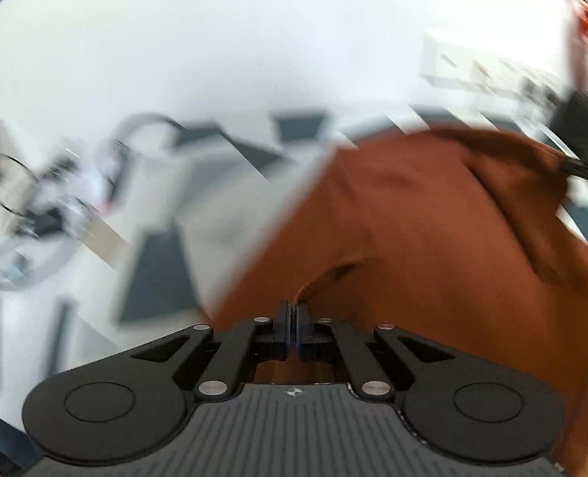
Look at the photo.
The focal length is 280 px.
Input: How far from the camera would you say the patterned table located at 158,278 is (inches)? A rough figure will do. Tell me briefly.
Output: The camera sees the patterned table located at 158,278 at a depth of 10 in.
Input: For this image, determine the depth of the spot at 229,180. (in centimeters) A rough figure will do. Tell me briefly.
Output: Along the camera's viewing axis, the spot at 229,180 is 35 cm out.
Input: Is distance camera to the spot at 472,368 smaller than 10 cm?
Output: Yes
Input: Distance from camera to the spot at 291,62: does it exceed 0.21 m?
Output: Yes
